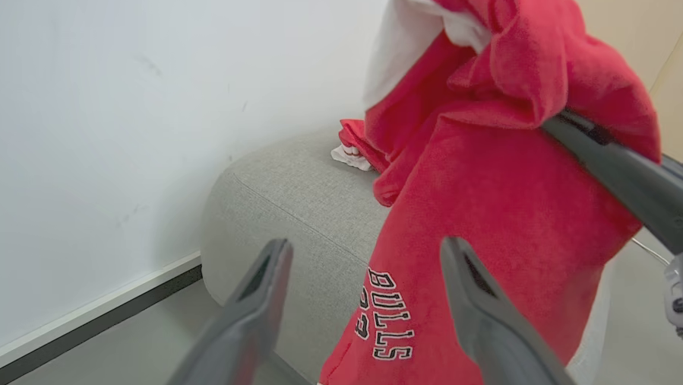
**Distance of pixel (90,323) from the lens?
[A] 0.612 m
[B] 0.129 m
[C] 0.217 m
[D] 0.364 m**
[A] 0.612 m

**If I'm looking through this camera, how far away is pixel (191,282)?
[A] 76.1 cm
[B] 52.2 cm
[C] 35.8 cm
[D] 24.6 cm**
[A] 76.1 cm

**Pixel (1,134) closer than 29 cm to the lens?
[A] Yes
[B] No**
[B] No

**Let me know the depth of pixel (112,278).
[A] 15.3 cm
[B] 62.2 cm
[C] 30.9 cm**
[B] 62.2 cm

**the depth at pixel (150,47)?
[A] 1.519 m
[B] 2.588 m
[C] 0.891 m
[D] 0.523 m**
[D] 0.523 m

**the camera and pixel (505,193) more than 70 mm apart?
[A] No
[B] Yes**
[B] Yes

